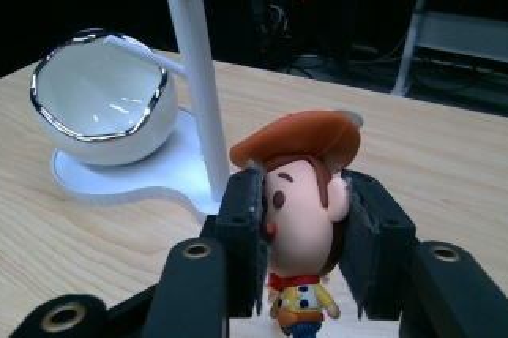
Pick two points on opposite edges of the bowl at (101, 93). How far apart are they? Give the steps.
Actual span ≈ 13.0 cm
Opposite edges: (60, 46), (148, 153)
Span in the image = √((148 − 60)² + (153 − 46)²) = 139 px
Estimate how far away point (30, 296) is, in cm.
26.9
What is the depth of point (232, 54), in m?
1.56
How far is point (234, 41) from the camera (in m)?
1.52
